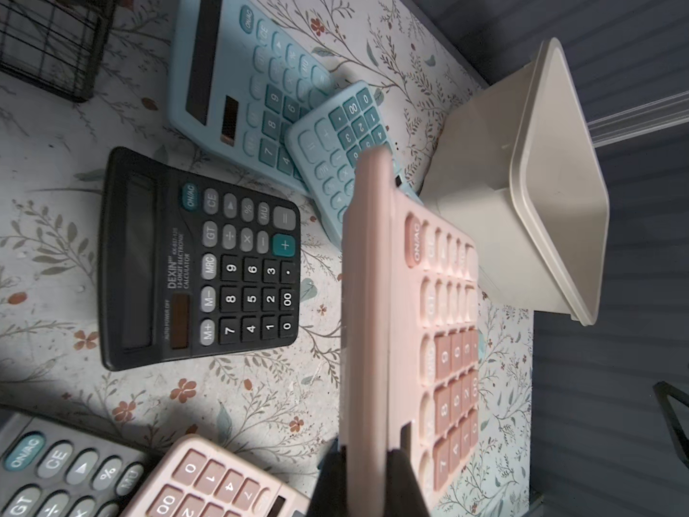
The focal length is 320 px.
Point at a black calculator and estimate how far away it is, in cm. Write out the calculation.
Pixel: (200, 241)
Edge pixels: (100, 258), (299, 263)
Size in pixels = sqrt((299 - 100)**2 + (263 - 258)**2) = 199 px
Physical size ~ 14.1 cm
Distance = focal length * physical size / size in pixels = 320 * 14.1 / 199 = 22.7 cm
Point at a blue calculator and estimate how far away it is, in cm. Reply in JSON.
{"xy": [248, 81], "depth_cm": 24.6}
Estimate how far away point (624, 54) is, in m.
0.502
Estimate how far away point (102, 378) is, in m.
0.205
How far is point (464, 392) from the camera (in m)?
0.164
